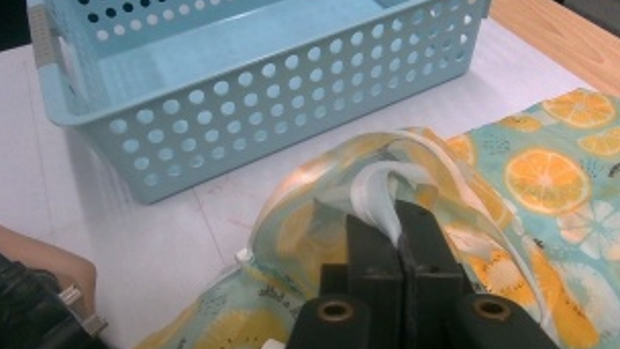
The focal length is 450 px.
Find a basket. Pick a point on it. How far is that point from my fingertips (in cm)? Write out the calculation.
Where the fingertips would meet: at (381, 239), depth ≈ 11.2 cm
Basket: at (239, 68), depth ≈ 24.6 cm
Ahead = object depth - fingertip depth = 24.6 - 11.2 = 13.4 cm
Right of the fingertips ≈ -6.8 cm
Down from the fingertips ≈ -8.7 cm
Distance = sqrt(ahead^2 + right^2 + down^2) = sqrt(13.4^2 + (-6.8)^2 + (-8.7)^2) = 17.4 cm
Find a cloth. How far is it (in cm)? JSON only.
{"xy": [602, 229], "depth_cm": 25.6}
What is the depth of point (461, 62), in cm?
33.9
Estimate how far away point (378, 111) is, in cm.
33.3
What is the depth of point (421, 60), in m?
0.315
